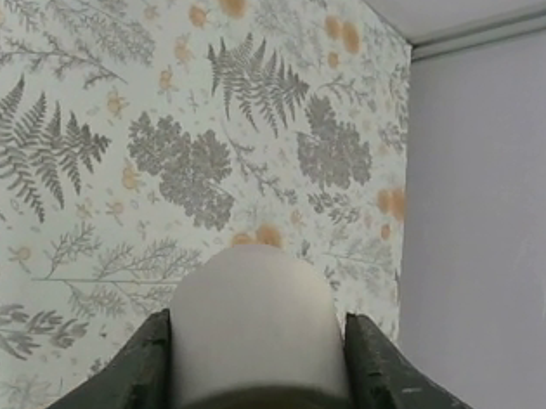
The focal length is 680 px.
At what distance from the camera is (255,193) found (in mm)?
660

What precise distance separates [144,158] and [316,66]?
28.3 centimetres

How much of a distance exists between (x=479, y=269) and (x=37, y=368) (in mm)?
591

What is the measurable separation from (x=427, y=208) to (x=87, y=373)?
0.57 meters

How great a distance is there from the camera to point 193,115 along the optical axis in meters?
0.60

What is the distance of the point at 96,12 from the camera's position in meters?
0.53

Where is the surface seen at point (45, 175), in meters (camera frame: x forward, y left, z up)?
(0.480, 0.160, 0.020)

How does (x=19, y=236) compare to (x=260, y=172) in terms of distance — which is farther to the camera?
(x=260, y=172)

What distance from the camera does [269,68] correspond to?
2.278 feet

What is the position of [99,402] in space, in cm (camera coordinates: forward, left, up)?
(9.6, 2.5, -2.9)

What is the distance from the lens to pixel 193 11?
0.62 metres

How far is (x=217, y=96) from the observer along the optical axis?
630 mm

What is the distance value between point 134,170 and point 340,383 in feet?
1.45

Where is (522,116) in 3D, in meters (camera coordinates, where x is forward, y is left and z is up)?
(0.882, -0.322, 0.113)

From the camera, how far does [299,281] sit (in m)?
0.13

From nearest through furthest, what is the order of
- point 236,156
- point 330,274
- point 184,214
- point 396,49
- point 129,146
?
point 129,146, point 184,214, point 236,156, point 330,274, point 396,49

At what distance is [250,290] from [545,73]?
85.0 cm

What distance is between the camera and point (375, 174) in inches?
33.24

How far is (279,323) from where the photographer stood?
0.402 ft

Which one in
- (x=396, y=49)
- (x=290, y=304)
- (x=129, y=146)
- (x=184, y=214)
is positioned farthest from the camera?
(x=396, y=49)

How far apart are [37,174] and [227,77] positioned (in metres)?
0.23

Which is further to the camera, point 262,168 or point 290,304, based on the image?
point 262,168

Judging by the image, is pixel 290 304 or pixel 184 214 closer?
pixel 290 304
